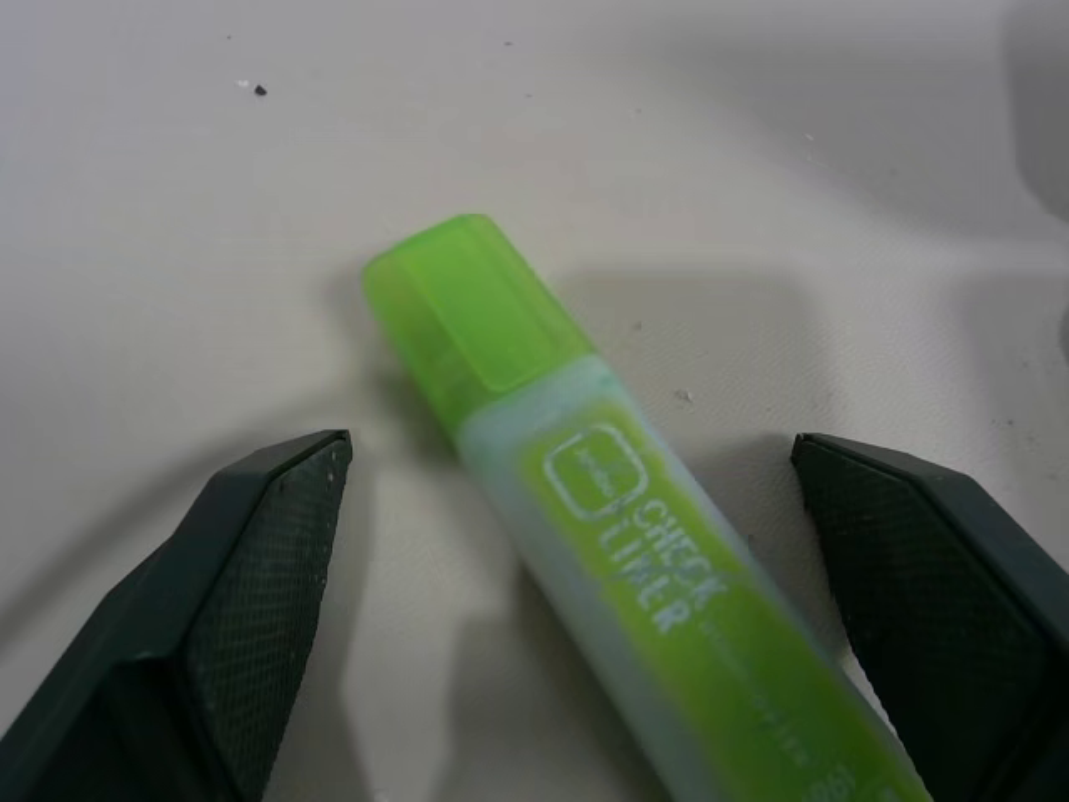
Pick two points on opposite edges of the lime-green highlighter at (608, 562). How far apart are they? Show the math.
Real size ≈ 2.4 cm
Edges: (553, 605), (702, 490)
Size in the image = √((702 - 553)² + (605 - 490)²) = 188 px
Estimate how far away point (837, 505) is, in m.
0.086
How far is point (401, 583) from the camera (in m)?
0.094
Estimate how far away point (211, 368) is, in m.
0.106
